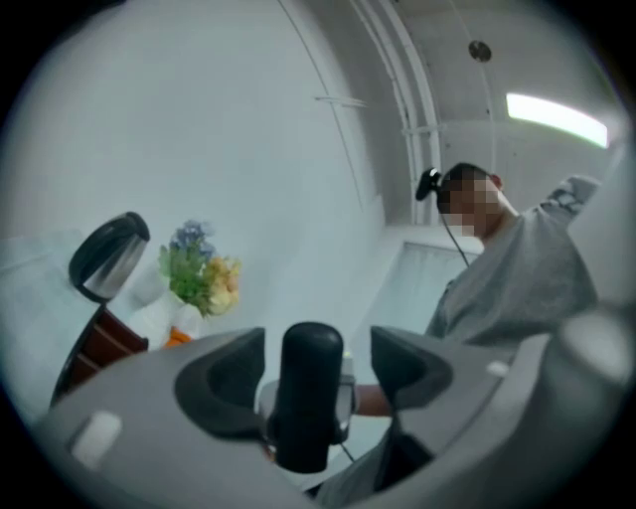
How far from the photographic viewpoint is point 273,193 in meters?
0.636

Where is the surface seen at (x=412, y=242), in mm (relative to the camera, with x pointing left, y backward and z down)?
(-955, -1387, -136)

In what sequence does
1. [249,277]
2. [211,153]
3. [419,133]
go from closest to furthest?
[211,153] → [249,277] → [419,133]

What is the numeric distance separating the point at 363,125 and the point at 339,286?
4.886ft

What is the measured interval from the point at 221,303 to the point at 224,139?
1.940 feet

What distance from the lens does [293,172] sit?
27.25 inches

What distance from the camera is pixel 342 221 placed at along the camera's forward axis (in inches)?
41.30

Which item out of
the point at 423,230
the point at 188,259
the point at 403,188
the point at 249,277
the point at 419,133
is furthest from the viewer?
the point at 403,188

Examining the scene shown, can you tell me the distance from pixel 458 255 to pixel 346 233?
1069 mm

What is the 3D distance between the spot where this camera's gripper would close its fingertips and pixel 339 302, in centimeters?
110.2

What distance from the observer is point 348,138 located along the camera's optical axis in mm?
965

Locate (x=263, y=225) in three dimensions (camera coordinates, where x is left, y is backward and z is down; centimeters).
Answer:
(24.4, -62.6, -13.2)

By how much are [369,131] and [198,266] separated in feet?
5.772

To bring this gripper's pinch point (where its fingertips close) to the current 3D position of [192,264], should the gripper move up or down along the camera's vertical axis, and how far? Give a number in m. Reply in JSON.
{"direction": "up", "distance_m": 0.032}

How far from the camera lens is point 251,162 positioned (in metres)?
0.534

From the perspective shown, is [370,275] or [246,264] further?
[370,275]

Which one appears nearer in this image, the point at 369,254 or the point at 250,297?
the point at 250,297

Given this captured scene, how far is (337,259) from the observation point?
3.489 ft

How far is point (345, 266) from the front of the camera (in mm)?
1149

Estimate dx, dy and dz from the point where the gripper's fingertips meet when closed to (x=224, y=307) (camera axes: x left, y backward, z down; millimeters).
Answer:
(212, -169, 59)

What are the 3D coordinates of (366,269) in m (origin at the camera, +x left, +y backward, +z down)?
(-0.422, -1.318, 0.133)

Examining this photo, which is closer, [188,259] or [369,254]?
[188,259]

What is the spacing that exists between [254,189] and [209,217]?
0.217 metres

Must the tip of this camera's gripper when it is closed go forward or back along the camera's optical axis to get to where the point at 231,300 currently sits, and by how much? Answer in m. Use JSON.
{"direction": "forward", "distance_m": 0.177}

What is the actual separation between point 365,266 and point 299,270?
0.755m

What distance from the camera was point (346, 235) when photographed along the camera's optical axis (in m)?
1.106

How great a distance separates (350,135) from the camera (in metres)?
0.975
